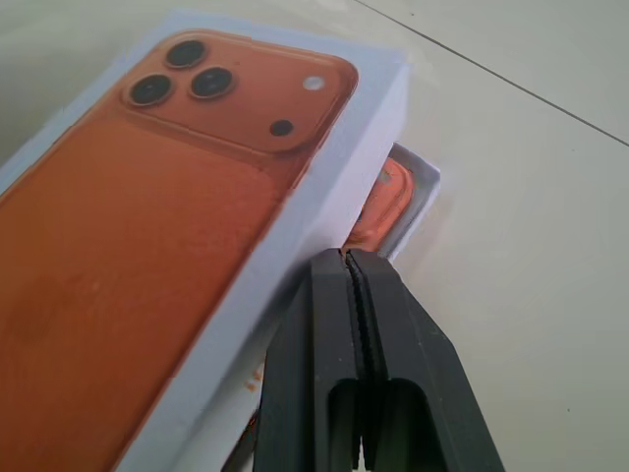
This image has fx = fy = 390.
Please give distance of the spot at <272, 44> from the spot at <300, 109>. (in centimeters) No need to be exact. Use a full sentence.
The distance separating the spot at <272, 44> and the spot at <300, 109> is roughly 3 cm.
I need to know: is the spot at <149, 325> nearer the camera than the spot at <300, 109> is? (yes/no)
yes
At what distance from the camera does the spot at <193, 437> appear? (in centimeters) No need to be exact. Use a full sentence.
In camera coordinates, the spot at <193, 437> has a depth of 7 cm.
